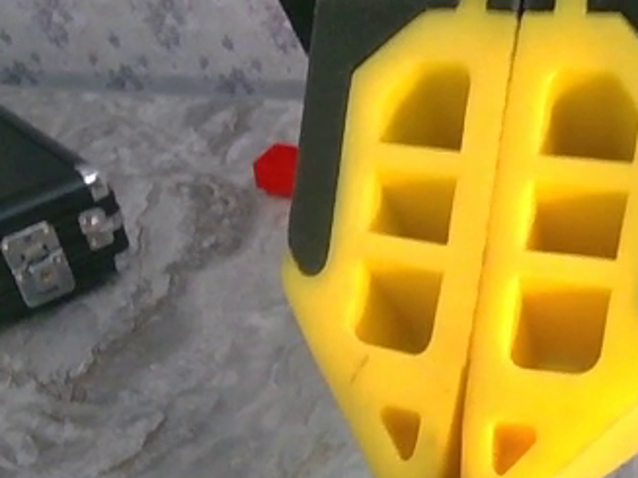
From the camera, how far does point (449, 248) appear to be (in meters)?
0.088

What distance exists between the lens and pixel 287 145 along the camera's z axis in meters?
0.533

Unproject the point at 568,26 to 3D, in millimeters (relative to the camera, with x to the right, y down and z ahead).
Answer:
(28, -24, 87)

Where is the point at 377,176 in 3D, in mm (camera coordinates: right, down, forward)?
(7, -7, 95)

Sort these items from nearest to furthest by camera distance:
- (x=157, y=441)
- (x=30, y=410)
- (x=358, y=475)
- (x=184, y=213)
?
(x=358, y=475) < (x=157, y=441) < (x=30, y=410) < (x=184, y=213)

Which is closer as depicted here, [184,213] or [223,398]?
[223,398]

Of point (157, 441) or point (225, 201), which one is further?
point (225, 201)

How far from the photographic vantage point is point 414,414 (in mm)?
88

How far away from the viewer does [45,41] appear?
814mm

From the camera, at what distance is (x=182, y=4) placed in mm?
745

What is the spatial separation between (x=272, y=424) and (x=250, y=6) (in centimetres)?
47.5

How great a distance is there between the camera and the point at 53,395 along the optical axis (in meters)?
0.386

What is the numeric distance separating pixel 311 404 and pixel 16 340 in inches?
6.71

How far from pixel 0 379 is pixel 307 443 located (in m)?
0.166

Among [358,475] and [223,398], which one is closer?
[358,475]

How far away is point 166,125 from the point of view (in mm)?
640

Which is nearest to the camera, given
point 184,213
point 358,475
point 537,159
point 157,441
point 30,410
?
point 537,159

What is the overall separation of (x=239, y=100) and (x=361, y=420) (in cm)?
59.8

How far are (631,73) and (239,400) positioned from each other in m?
0.308

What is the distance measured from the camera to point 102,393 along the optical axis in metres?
0.383

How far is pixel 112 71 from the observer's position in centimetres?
80.8

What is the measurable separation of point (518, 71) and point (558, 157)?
1.2cm

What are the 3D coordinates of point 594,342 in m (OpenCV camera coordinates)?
(0.033, 0.012, 0.089)
